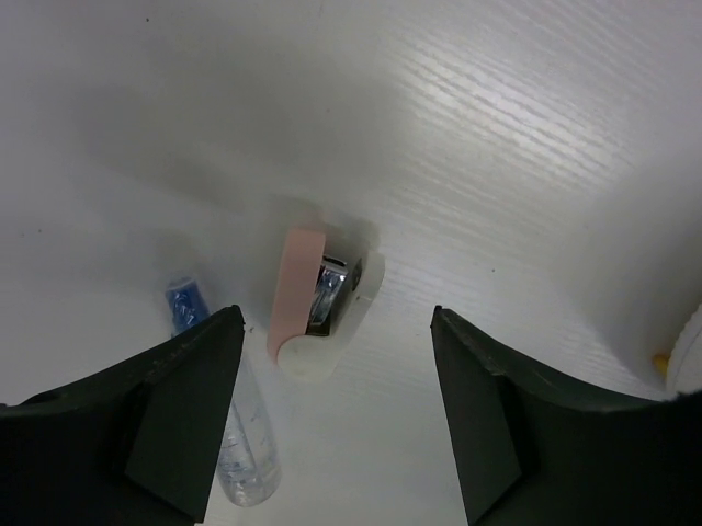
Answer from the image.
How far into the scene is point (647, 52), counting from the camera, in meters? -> approximately 0.159 meters
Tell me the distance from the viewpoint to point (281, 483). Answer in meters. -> approximately 0.262 meters
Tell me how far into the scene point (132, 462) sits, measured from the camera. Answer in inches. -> approximately 3.0 inches
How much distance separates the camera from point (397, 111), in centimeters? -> approximately 16.5 centimeters
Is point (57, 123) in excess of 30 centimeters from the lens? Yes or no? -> no
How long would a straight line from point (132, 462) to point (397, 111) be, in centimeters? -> approximately 14.1 centimeters
